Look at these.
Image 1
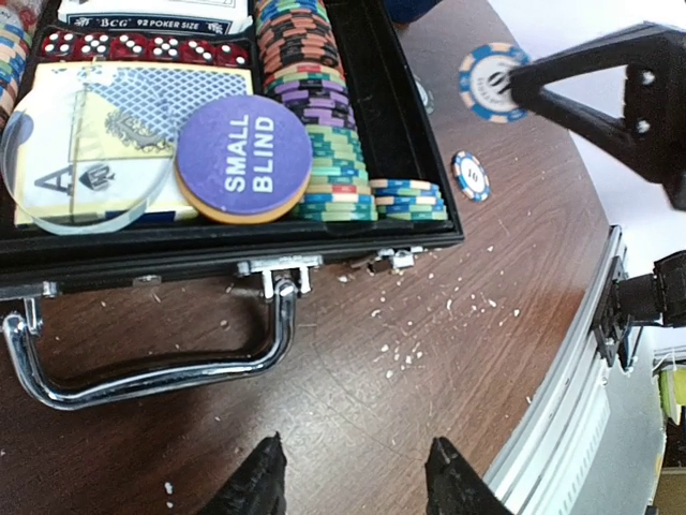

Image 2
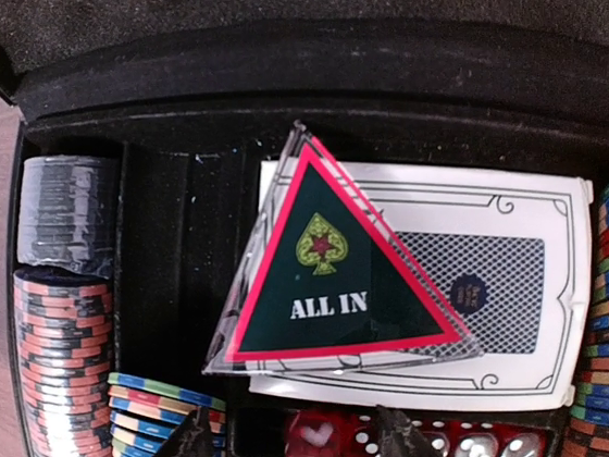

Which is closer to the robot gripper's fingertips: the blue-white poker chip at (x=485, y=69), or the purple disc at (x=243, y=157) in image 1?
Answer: The purple disc
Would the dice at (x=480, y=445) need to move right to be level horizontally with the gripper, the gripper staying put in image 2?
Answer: No
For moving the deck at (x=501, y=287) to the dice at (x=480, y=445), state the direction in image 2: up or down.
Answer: Down
